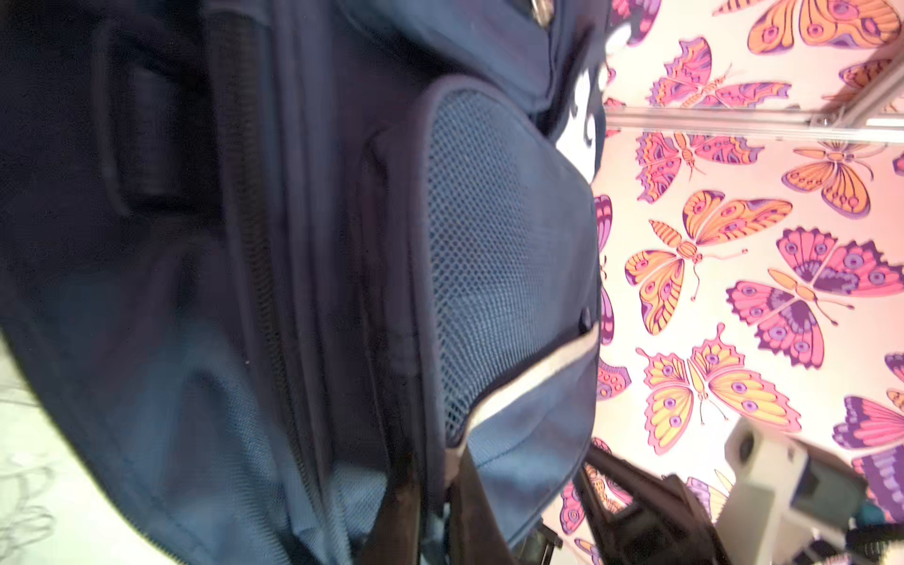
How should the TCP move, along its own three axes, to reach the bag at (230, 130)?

4.4 cm to the left, then 8.3 cm up, then 1.5 cm forward.

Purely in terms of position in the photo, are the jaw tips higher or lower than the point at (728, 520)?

Higher.

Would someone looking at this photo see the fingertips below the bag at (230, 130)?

Yep.

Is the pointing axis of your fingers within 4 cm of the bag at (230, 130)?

Nope.

